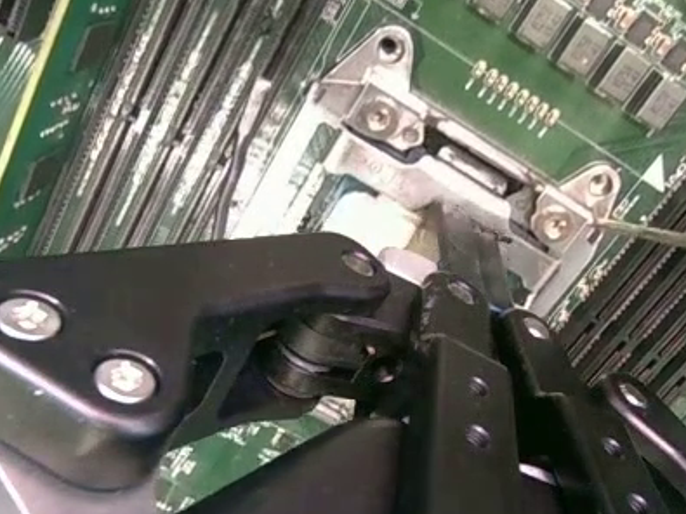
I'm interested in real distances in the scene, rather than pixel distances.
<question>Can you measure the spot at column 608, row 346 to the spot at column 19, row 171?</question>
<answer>14.0 centimetres.</answer>
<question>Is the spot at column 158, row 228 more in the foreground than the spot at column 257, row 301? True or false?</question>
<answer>False.</answer>
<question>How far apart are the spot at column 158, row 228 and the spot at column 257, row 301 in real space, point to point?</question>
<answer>8.0 centimetres.</answer>
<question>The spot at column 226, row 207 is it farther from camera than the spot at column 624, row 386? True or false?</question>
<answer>True.</answer>
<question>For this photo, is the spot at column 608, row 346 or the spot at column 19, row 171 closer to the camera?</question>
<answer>The spot at column 19, row 171.</answer>
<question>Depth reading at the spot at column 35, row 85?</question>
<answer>12.3 centimetres.</answer>
